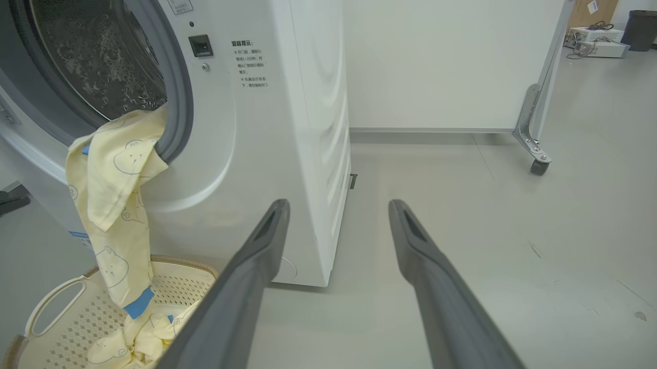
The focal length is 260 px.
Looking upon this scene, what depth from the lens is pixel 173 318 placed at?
18.71 inches

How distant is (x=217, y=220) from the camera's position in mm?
405

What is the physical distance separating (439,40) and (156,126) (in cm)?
79.2

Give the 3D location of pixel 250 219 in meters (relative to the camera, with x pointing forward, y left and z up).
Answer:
(0.392, 0.122, -0.054)

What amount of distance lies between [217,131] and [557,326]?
0.629 meters

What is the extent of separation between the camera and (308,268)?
45.4 centimetres

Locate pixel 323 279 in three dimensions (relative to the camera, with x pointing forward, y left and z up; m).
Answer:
(0.474, 0.010, -0.183)

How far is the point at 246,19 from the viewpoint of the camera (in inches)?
9.40

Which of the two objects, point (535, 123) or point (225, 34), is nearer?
point (225, 34)

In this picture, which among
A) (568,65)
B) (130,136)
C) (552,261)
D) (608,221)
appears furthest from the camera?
(568,65)

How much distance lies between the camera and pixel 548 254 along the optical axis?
53.6cm

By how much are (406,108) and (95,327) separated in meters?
0.990

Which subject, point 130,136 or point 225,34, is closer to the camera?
point 225,34

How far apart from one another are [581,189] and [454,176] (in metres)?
0.341

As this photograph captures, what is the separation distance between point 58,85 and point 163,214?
0.875 ft

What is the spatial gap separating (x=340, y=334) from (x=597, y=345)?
0.428 metres

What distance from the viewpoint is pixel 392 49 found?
2.702 ft

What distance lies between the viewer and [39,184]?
1.452ft

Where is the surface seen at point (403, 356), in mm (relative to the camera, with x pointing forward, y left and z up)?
(393, -122, -282)

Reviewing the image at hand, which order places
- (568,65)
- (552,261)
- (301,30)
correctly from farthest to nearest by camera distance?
(568,65) → (552,261) → (301,30)

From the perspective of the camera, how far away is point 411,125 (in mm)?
939

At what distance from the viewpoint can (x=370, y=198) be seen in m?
0.757
